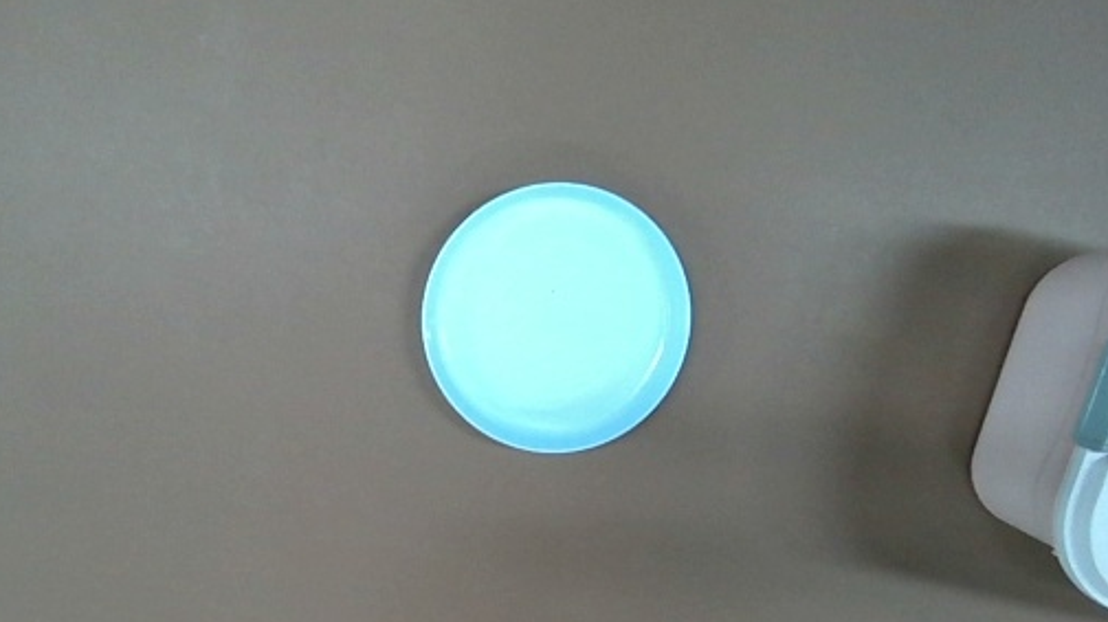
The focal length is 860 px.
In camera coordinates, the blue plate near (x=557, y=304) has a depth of 60.0cm.
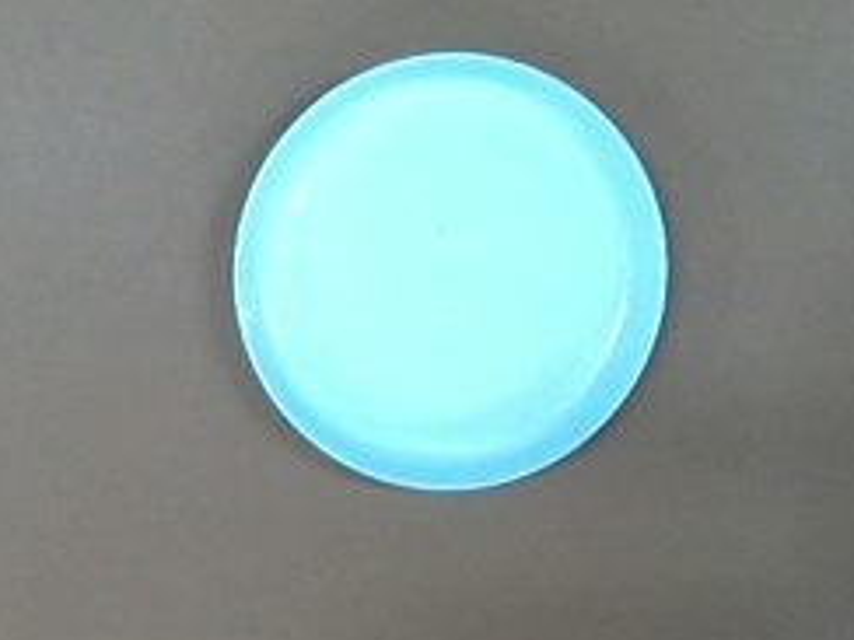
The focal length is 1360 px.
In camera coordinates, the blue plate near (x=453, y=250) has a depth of 59.3cm.
